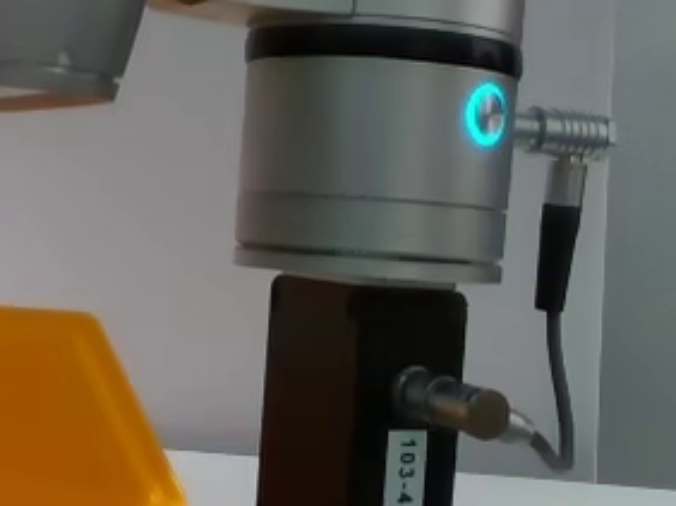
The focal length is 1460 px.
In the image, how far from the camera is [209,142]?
0.793m

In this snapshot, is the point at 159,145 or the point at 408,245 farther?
the point at 159,145

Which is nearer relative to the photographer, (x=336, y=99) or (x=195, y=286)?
(x=336, y=99)

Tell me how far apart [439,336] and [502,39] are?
5.6 centimetres

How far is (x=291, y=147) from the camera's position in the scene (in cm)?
26.6

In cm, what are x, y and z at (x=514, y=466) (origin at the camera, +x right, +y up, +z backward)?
(9.4, -11.4, -77.9)

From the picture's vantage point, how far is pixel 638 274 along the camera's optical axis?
241.5 centimetres

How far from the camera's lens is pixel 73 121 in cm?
80.4

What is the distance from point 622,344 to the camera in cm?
243.0

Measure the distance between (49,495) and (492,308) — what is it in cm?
35.2

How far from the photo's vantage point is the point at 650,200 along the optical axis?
2401 mm

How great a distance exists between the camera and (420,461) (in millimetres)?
277

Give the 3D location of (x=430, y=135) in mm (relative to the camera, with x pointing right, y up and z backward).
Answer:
(16, 21, -262)

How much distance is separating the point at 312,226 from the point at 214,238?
537 mm

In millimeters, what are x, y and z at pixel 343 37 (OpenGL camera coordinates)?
(1, 38, -262)

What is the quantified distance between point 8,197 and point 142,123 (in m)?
0.089

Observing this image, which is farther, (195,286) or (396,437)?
(195,286)

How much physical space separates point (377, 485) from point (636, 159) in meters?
2.187

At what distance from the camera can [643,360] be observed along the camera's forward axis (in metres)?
2.427

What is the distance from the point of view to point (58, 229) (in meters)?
0.812

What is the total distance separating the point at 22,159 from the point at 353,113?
1.901 ft
